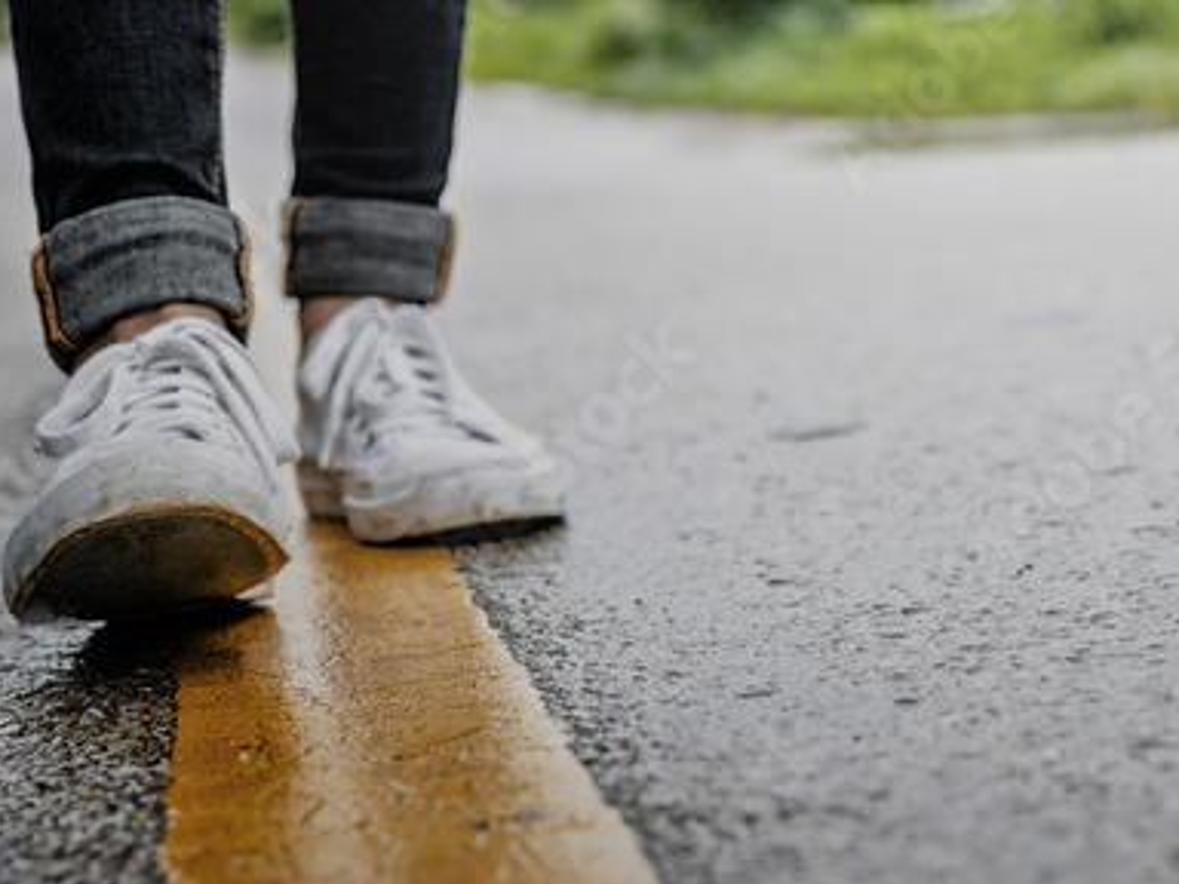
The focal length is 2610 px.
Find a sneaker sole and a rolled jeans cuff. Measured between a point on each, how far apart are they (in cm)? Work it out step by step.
Sneaker sole: at (142, 538), depth ≈ 90.6 cm
Rolled jeans cuff: at (139, 268), depth ≈ 96.2 cm
Difference in the image plane ≈ 9.9 cm
Depth difference = 96.2 - 90.6 = 5.6 cm
Distance = sqrt(difference in the image plane^2 + depth difference^2) = sqrt(9.9^2 + 5.6^2) = 11.4 cm
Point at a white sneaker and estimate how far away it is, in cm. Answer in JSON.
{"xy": [155, 483], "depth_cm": 89.3}
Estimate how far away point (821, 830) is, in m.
0.72
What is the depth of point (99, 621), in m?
0.95
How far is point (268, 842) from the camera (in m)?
0.76
